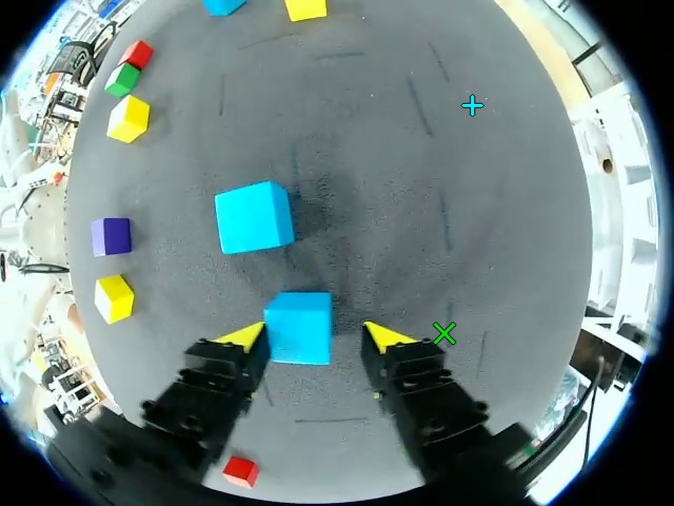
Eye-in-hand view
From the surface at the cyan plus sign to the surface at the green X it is 15 cm.
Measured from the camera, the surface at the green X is 12 cm away.
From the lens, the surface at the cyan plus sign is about 10 cm away.
